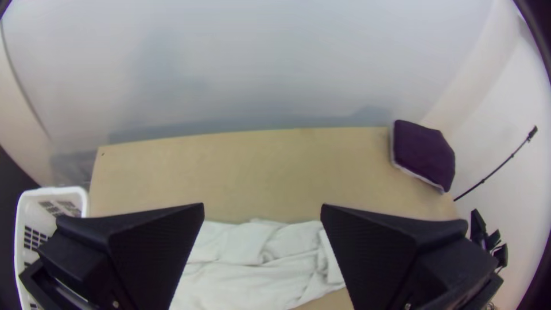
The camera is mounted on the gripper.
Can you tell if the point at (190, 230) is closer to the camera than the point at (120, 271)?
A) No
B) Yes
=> A
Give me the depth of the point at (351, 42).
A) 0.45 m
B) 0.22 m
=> A
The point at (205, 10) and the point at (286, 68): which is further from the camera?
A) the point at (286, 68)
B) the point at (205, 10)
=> A
